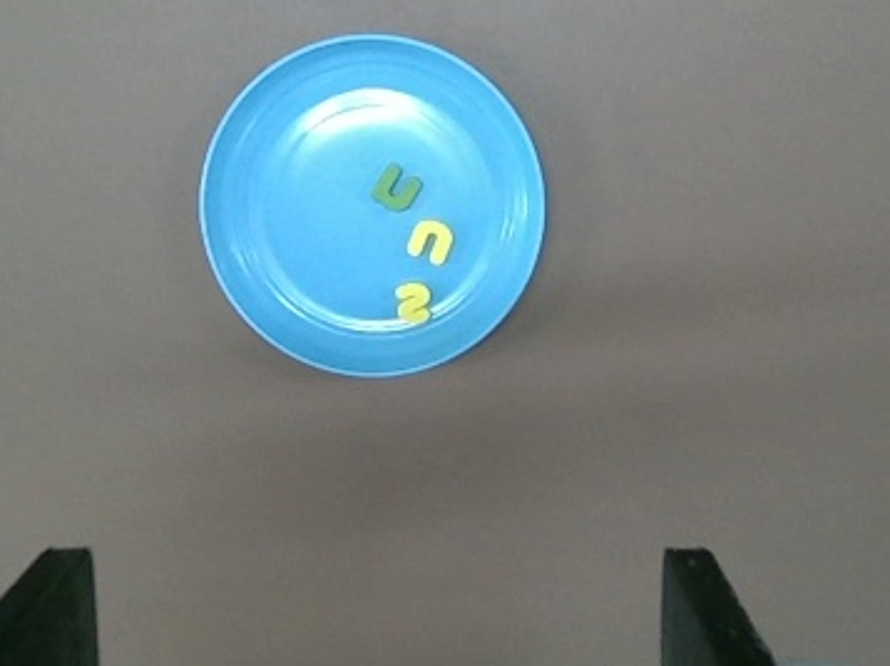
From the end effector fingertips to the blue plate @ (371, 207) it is 41.4 cm.
